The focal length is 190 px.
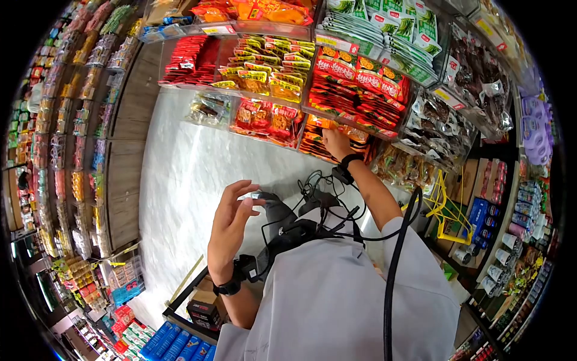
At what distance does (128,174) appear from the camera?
4.584ft

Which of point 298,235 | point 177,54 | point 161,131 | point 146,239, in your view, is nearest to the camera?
point 298,235

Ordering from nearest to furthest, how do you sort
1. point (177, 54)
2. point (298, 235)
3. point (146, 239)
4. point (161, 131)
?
point (298, 235) < point (177, 54) < point (161, 131) < point (146, 239)

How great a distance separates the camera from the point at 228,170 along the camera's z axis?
4.946ft

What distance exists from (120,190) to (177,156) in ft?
2.512

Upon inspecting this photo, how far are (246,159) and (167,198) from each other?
3.201ft

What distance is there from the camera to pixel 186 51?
51.9cm

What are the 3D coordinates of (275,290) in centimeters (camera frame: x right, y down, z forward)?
(-1.4, 18.5, 29.7)

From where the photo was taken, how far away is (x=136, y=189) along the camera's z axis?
1653mm

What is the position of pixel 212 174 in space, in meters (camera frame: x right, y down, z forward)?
(-0.602, -0.104, 1.510)

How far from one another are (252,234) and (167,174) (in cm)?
105.4

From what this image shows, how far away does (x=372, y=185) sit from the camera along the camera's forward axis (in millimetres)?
412

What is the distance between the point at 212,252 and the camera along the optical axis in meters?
0.267

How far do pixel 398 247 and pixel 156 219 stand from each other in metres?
2.206

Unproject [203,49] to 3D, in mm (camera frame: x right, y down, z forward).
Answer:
(-310, -531, 519)

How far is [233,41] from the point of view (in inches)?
19.32

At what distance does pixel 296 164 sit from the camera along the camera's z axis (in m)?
1.373

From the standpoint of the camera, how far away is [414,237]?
25.1 centimetres

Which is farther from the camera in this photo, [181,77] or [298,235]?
[181,77]

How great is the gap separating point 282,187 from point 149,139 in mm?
1524

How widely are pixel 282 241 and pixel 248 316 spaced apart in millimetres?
203

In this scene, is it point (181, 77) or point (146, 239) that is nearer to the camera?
point (181, 77)

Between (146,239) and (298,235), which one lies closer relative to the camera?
(298,235)
